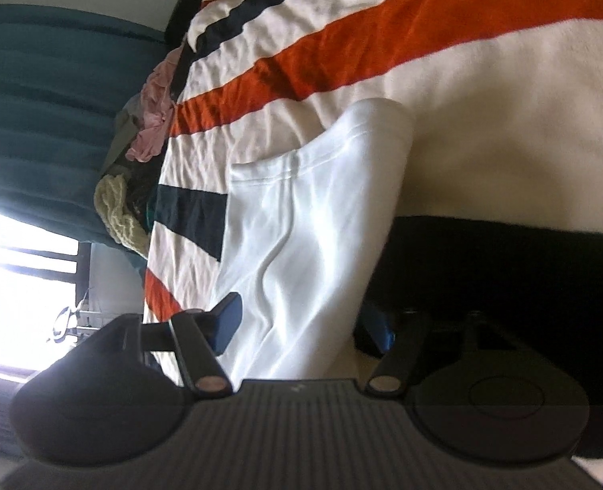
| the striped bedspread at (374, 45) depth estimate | 20.0 cm |
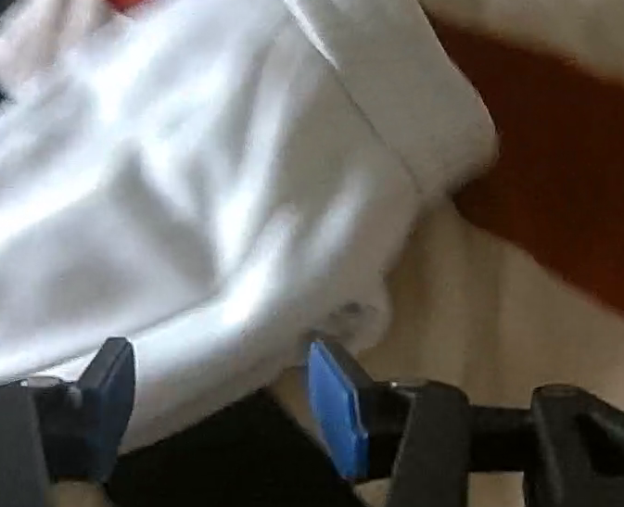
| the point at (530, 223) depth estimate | 25.0 cm |
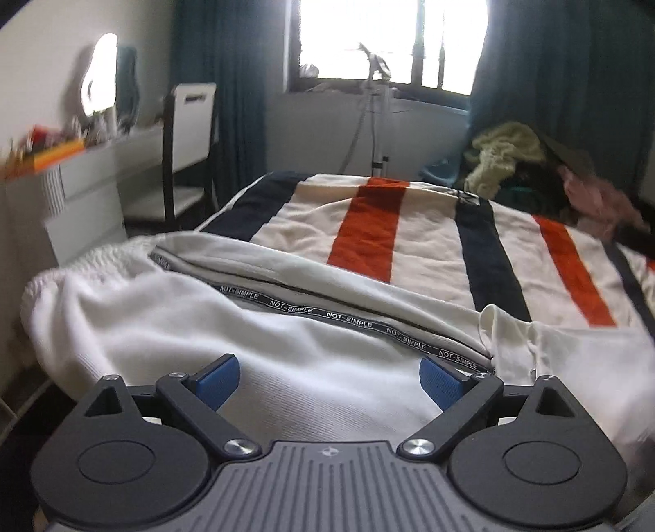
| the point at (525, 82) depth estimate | 111.1 cm |
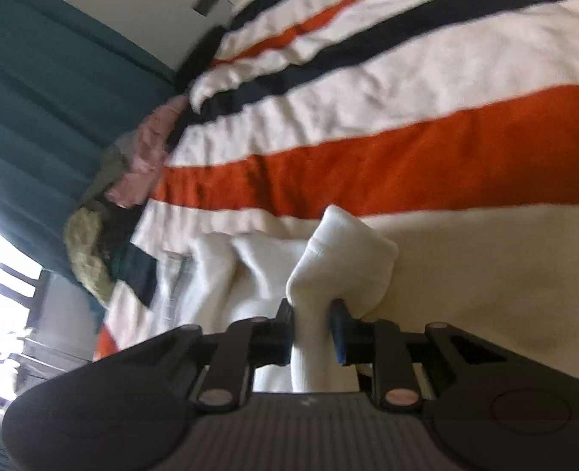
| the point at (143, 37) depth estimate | 153.3 cm |
